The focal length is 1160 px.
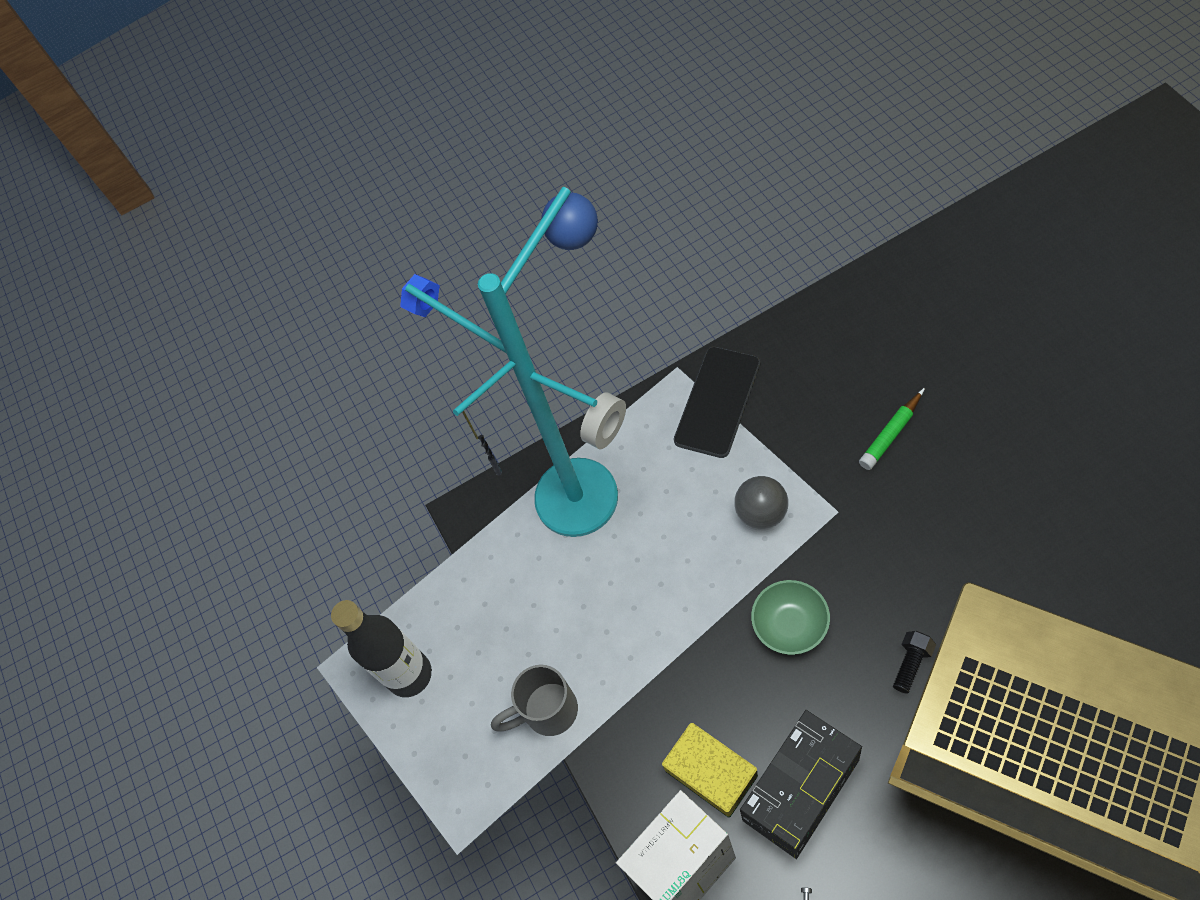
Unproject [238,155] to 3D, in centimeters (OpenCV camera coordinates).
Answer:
(-86.6, -70.6, 278.0)

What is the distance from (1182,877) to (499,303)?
2.855ft

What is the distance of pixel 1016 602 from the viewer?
1.36 m

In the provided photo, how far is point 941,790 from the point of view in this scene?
113.4cm

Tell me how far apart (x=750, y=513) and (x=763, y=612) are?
120mm

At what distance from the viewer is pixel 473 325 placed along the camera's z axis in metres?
1.21

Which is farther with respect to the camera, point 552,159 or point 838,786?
point 552,159

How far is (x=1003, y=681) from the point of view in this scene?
4.326ft

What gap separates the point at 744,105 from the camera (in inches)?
102.83

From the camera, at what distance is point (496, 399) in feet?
7.74

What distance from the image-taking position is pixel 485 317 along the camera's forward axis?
2.46 m

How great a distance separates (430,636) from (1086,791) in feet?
2.56

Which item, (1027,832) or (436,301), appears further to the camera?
(436,301)

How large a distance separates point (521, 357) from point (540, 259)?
135.5 centimetres

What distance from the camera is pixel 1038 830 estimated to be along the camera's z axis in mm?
1113

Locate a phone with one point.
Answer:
[717, 402]

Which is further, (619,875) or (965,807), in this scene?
(619,875)

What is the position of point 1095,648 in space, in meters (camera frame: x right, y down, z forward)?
(0.564, 0.226, 1.321)

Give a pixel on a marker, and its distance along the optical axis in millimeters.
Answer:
(889,433), 1473 millimeters
